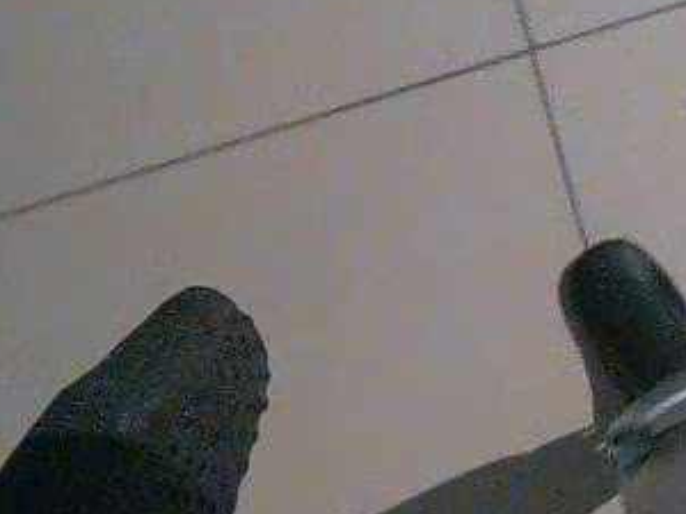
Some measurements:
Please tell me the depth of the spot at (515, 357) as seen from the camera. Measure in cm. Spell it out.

Sixty-one centimetres.

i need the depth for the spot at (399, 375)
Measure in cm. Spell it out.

Sixty-four centimetres.

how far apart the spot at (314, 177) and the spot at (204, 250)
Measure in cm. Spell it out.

Ten centimetres.

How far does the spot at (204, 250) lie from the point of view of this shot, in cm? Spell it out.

Sixty-eight centimetres.

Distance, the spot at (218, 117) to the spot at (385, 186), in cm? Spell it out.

Thirteen centimetres.

